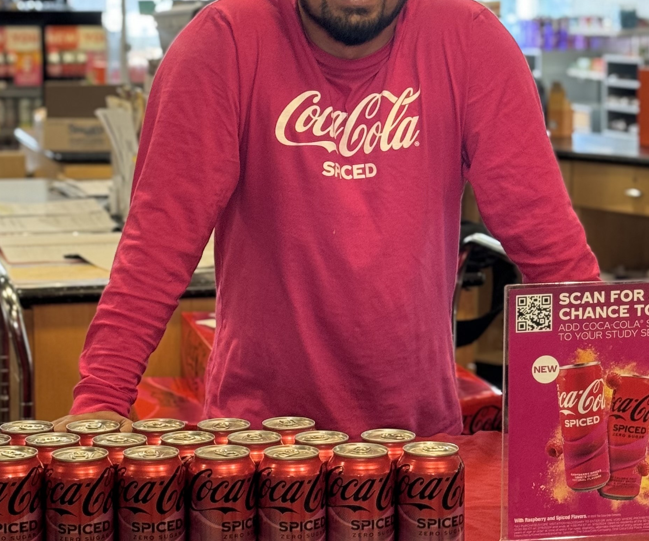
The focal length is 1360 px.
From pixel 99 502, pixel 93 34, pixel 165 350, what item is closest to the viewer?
pixel 99 502

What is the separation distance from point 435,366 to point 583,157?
436cm

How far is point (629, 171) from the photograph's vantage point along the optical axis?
6062mm

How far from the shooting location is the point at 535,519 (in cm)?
155

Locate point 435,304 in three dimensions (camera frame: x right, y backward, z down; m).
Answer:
(0.17, -2.09, 0.05)

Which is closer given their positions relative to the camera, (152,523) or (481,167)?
(152,523)

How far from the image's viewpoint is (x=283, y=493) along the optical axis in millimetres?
1446

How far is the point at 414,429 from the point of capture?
83.7 inches

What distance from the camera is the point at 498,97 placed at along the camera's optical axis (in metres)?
2.06

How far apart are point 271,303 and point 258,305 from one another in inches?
0.9

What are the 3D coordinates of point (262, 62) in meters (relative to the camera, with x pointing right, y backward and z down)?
(-0.09, -2.01, -0.31)

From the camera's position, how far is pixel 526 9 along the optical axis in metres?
16.8

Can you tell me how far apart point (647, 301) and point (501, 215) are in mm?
538

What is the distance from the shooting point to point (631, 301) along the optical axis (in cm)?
156

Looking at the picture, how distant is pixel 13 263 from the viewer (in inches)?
143

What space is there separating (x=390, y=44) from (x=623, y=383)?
2.33 ft

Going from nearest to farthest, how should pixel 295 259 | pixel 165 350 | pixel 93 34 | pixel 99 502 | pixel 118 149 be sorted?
pixel 99 502, pixel 295 259, pixel 165 350, pixel 118 149, pixel 93 34

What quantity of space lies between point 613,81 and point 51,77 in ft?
15.9

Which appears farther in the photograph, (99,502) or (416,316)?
(416,316)

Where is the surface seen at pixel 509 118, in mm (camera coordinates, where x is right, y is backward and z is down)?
(281, -2060, -231)

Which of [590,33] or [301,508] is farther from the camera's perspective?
[590,33]

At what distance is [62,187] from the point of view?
5282mm

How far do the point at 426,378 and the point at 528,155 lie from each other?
38cm
